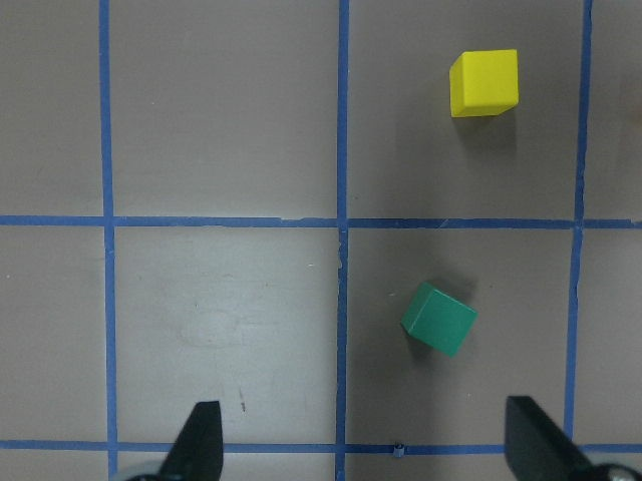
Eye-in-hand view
lateral delta fingertips to the green block at column 437, row 320
No need to be exact. -> 0.09 metres to the right
How far to the side of the end effector does the yellow block at column 485, row 89 lie? No need to be exact. -> 0.13 metres to the right
Tool tip moves 0.16 metres along its heading. Still short of the green block at column 437, row 320 afterwards? Reply YES or NO. -> YES
On the wrist camera, does the arm need to shift up or down to be pointed dead at the yellow block at column 485, row 89? -> up
How far forward until the jaws are level with the yellow block at column 485, row 89? No need to be exact. -> 0.28 metres
